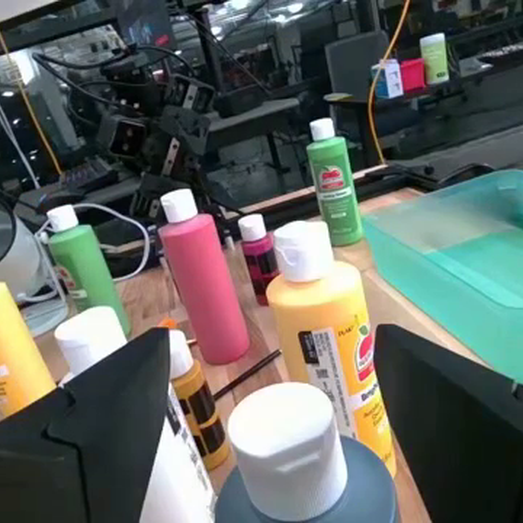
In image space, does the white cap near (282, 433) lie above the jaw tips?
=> No.
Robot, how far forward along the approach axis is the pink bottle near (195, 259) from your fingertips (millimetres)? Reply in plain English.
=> Looking down the gripper's axis, the fingertips are behind the pink bottle near (195, 259) by 283 millimetres.
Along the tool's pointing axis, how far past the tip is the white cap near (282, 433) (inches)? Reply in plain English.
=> Looking down the gripper's axis, the fingertips are behind the white cap near (282, 433) by 0.2 inches.
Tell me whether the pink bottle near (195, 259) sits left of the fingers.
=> Yes
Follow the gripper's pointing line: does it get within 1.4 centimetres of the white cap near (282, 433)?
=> No
